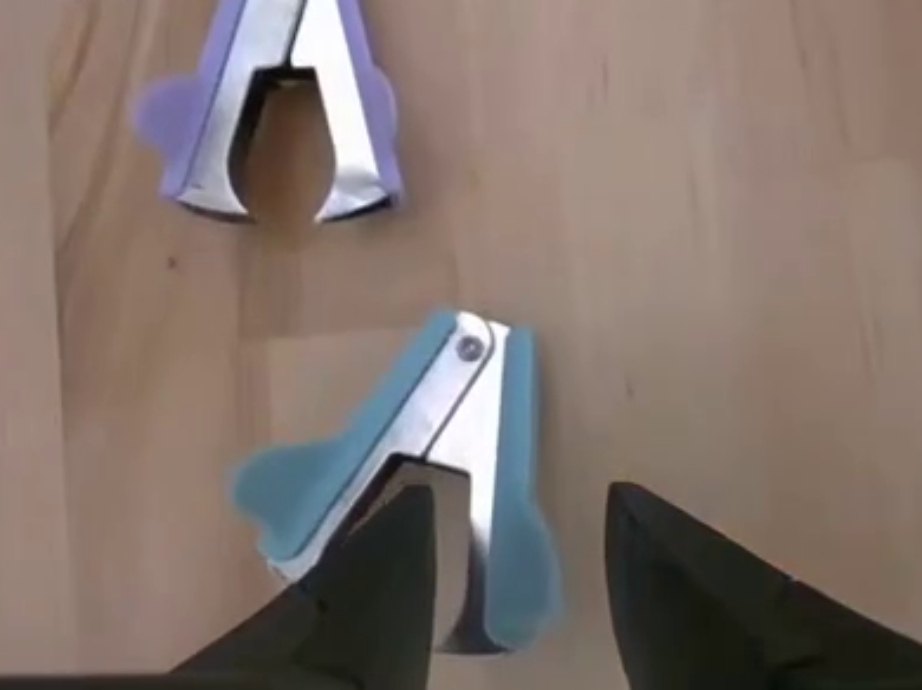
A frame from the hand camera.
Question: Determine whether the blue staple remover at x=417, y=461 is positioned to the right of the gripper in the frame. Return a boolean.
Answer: False

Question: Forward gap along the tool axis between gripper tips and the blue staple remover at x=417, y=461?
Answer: I'd say 2.0 cm.

